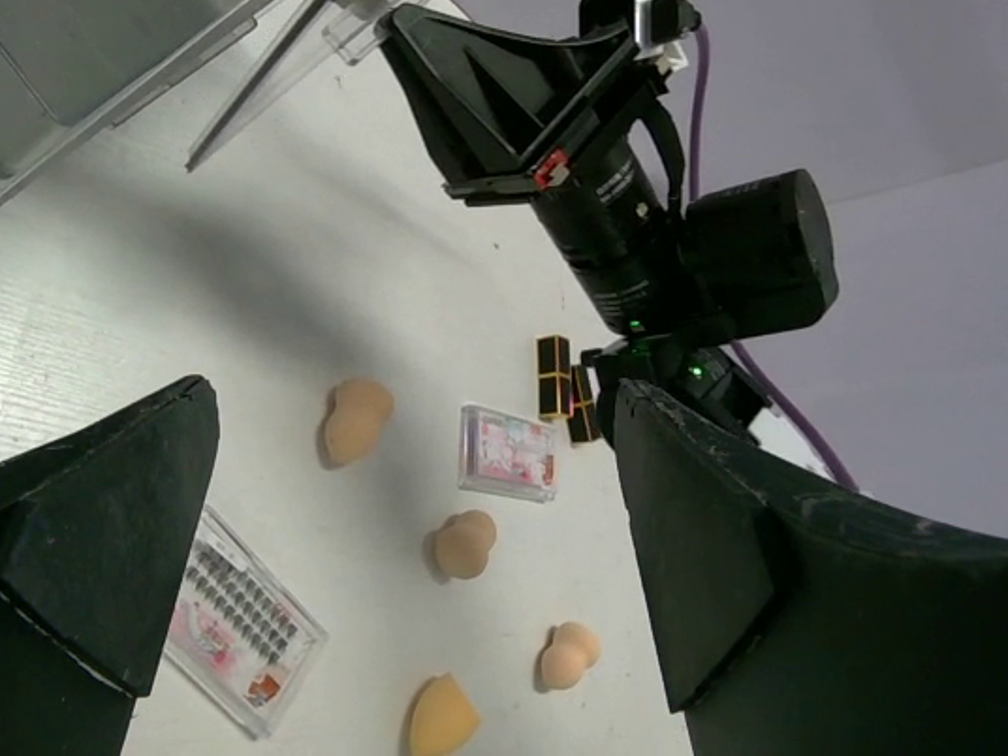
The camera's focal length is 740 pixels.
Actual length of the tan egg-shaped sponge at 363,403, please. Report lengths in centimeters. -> 5.7 centimetres end to end.
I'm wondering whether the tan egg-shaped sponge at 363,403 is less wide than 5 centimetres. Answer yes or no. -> yes
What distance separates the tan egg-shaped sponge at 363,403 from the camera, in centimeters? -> Depth: 46.9 centimetres.
